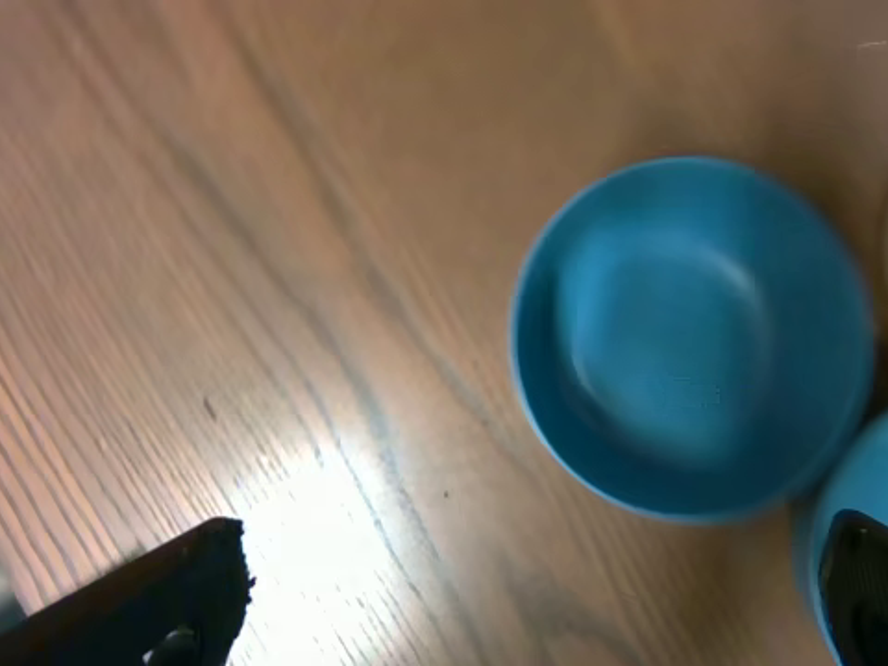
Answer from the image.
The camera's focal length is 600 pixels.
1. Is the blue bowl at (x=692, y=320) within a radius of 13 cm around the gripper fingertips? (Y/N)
N
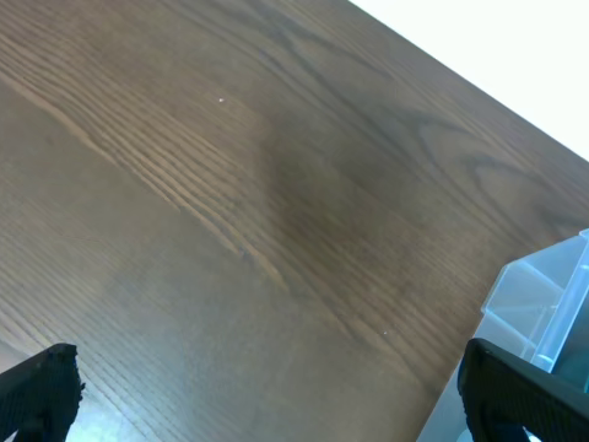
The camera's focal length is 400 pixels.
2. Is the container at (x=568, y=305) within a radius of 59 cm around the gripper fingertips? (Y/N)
Y
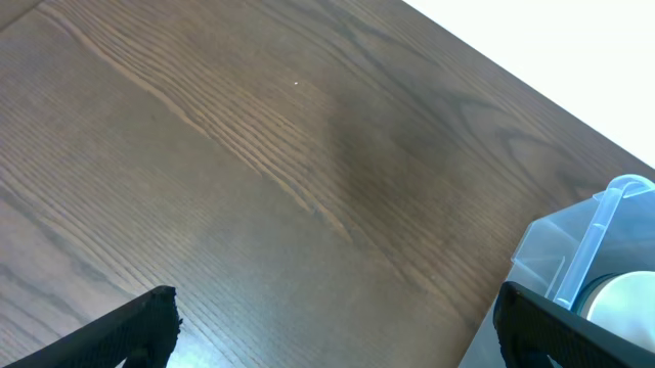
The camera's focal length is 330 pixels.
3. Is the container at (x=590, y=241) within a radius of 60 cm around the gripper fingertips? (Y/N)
Y
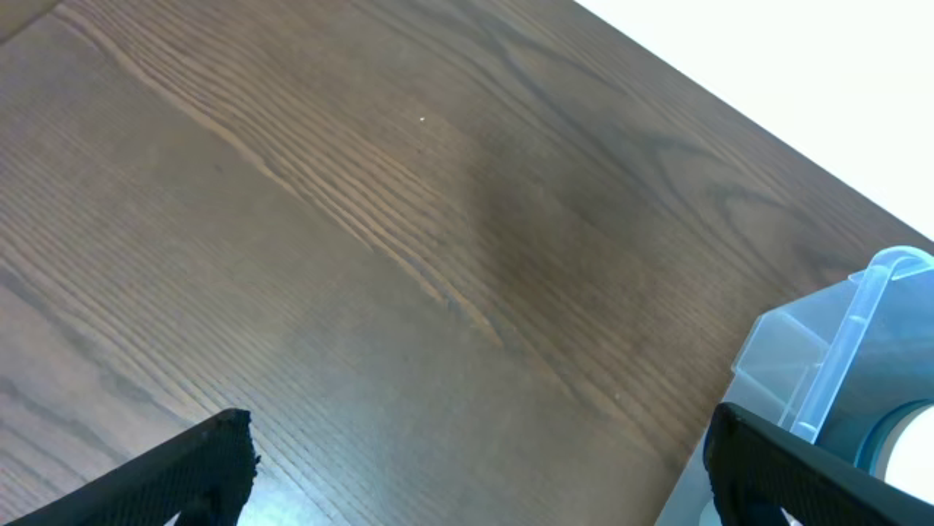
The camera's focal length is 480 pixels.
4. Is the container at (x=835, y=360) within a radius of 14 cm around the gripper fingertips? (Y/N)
N
